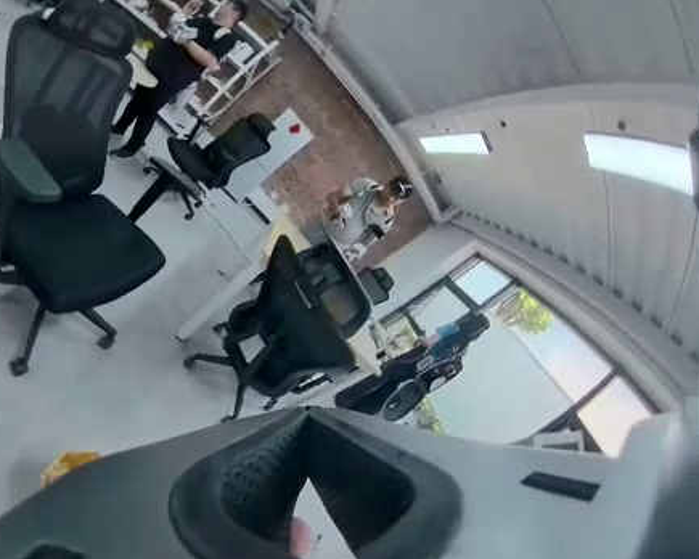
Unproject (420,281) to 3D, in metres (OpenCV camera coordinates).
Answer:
(1.180, 0.035, 4.072)

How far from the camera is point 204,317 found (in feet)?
3.700

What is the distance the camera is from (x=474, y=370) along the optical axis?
2842mm

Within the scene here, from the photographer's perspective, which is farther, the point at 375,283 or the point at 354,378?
the point at 375,283

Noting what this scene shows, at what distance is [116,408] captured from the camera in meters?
0.618

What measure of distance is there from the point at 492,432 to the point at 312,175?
4.513 m

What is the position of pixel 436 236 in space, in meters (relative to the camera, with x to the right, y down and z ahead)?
(1.647, -0.804, 4.581)

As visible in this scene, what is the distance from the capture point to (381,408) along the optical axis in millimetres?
2066

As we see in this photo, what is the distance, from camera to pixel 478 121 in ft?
7.793

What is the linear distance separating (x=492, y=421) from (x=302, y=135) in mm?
4399

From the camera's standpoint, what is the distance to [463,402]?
103.75 inches

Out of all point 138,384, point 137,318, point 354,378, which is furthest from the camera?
point 354,378

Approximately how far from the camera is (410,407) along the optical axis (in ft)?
7.023

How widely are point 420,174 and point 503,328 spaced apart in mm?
2820

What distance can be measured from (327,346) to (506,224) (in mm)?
3684

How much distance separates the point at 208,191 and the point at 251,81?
2133 mm

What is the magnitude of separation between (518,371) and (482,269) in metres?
1.864

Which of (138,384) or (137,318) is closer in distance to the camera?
(138,384)

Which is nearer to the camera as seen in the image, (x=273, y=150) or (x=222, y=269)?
(x=222, y=269)

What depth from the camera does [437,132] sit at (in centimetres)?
321.3

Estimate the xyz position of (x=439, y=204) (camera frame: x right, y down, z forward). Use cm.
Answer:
(176.7, -144.5, 464.6)

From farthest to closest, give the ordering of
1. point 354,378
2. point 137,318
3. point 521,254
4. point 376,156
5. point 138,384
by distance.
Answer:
1. point 376,156
2. point 521,254
3. point 354,378
4. point 137,318
5. point 138,384

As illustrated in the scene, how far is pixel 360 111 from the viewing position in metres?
3.798
